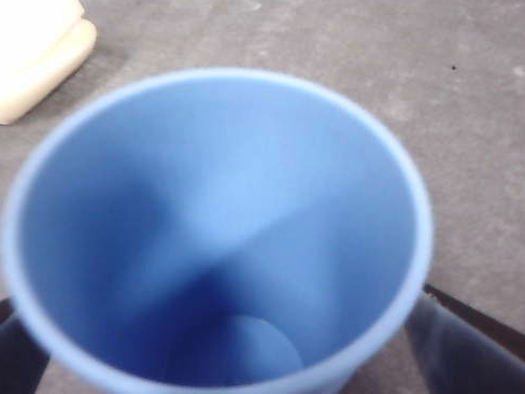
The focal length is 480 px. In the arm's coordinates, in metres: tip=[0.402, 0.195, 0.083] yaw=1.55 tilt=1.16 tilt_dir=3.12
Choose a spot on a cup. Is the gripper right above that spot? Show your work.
Cup: at (216, 261)
Spot straight below the gripper: (232, 373)
Error right in the picture ≈ -0.005 m
Error up in the picture ≈ 0.021 m
Picture right, in the arm's axes = (cos(yaw), sin(yaw)) = (cos(1.55), sin(1.55)) = (0.021, 1.000)
Picture up, in the arm's axes = (-sin(yaw), cos(yaw)) = (-1.000, 0.021)
Move = error right × picture right + error up × picture up = -0.005 × (0.021, 1.000) + 0.021 × (-1.000, 0.021) = (-0.021, -0.005) m
New position = tip + move = (0.402, 0.195) + (-0.021, -0.005) = (0.381, 0.190) m
Length of the move = √((-0.021)² + (-0.005)²) = 0.022 m
Lined up (within 0.02 m)? 0.022 ≥ 0.02, so no
